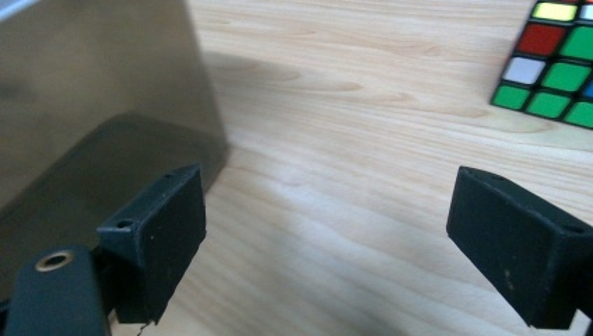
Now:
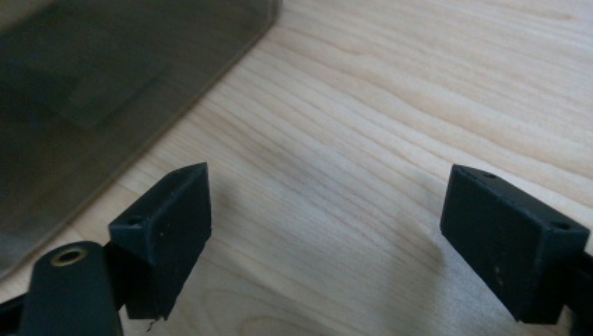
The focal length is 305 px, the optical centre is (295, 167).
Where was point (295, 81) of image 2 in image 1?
[242, 225]
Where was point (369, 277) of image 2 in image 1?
out of view
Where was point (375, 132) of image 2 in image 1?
[311, 270]
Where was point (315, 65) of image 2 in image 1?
[259, 203]
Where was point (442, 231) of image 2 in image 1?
on the gripper
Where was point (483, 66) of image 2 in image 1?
[409, 180]
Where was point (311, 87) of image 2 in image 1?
[255, 229]
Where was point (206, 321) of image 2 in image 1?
out of view
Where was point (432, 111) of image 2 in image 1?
[363, 238]
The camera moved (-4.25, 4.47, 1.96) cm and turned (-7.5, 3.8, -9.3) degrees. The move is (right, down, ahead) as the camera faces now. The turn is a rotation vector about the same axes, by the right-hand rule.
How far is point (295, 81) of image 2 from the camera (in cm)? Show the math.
In image 1: (242, 225)
Lens distortion: small
Corrected for the turn = (242, 225) rotated by (7.5, -3.8, 9.3) degrees = (216, 174)
Parallax in y = 174 - 81 = 93 px
Pixels from centre = 174 - 167 = 7 px
Depth = (focal length * move down - pixels from centre * move ahead) / parallax = (305 * 4.47 - 7 * 1.96) / 93 = (1363.35 - 13.72) / 93 = 1349.63 / 93 = 14.5 cm
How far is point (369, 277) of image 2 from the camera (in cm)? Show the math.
In image 1: out of view, so can't triangulate
Depth by eye: about 9.9 cm
